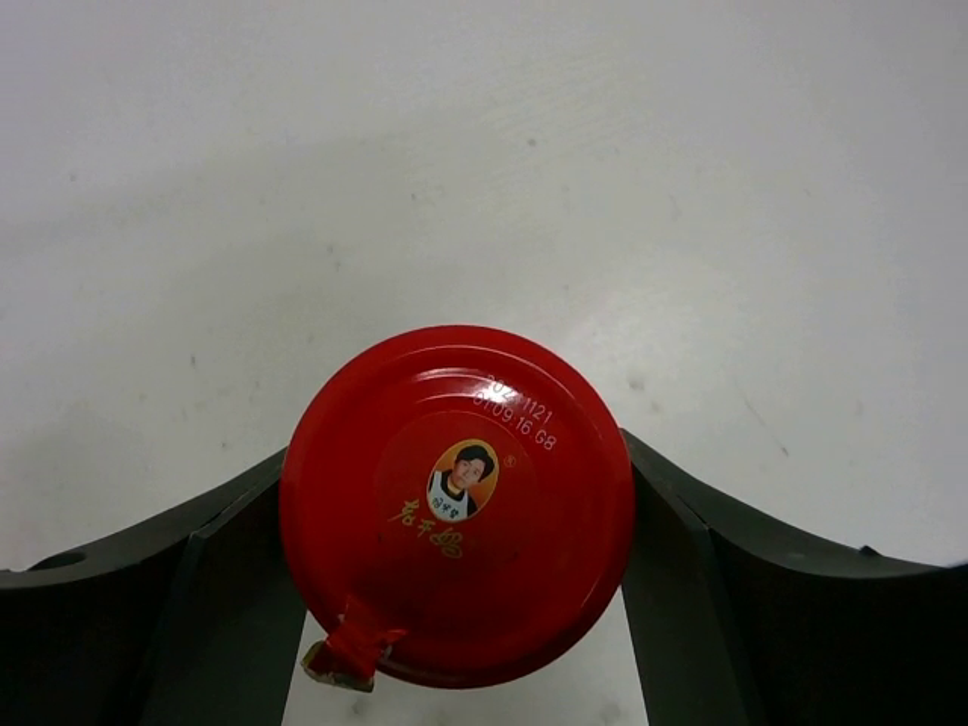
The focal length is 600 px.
To fit around the red-capped jar near <459, 495>, the fingers should spread 6 cm.
